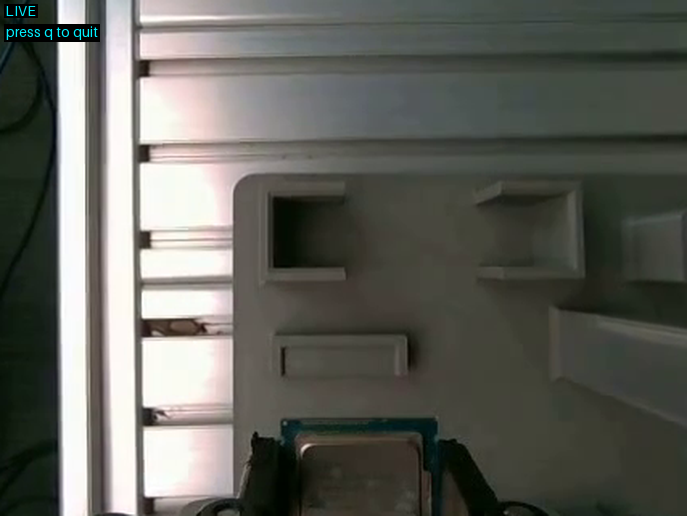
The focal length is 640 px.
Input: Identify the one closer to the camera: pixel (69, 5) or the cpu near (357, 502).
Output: the cpu near (357, 502)
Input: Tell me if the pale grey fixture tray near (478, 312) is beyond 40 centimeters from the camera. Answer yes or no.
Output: no
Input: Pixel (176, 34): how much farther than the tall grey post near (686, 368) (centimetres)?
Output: 10.3 centimeters
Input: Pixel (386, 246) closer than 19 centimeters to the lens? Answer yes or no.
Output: no
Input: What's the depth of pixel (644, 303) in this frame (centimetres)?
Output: 29.3 centimeters
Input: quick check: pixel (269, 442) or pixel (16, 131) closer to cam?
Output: pixel (269, 442)
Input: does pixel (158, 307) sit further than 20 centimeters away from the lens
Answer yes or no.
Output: yes
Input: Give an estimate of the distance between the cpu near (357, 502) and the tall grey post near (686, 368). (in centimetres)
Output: 10.3 centimeters
